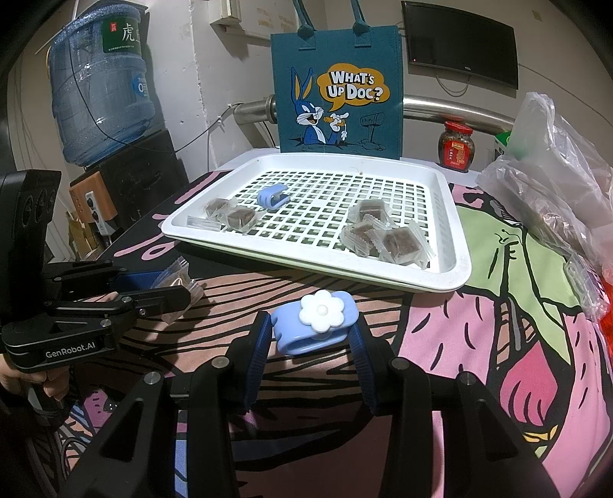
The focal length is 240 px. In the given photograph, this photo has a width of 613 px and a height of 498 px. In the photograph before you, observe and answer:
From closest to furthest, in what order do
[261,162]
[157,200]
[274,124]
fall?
[261,162], [157,200], [274,124]

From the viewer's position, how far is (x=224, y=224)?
241 millimetres

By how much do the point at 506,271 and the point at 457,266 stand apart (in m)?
0.098

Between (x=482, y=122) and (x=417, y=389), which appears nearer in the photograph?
(x=417, y=389)

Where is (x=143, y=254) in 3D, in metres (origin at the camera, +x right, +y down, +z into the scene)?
(-0.219, -0.003, 0.256)

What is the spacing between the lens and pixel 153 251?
0.851 feet

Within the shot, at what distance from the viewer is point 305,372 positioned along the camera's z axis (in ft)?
0.456

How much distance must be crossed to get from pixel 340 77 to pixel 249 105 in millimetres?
276

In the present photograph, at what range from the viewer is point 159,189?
0.457m

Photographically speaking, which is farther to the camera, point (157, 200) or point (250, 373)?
point (157, 200)

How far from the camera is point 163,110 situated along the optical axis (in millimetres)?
452

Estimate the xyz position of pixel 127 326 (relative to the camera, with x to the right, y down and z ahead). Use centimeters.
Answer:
(-10.4, 4.0, 10.2)

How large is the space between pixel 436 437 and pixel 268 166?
0.431m

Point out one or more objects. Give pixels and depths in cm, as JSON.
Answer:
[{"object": "blue flower clip", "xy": [314, 323], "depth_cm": 10.2}]

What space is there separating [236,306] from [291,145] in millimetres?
397

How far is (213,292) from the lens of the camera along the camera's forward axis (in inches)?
7.80

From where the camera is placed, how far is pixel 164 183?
47.3cm

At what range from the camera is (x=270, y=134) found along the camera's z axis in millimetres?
695
